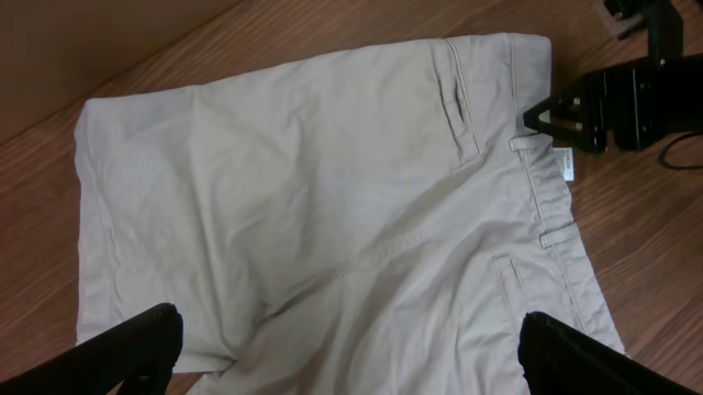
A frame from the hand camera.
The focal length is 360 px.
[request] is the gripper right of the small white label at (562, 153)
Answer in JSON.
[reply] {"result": false}
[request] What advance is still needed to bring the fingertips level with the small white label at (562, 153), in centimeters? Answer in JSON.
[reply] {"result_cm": 30.2}
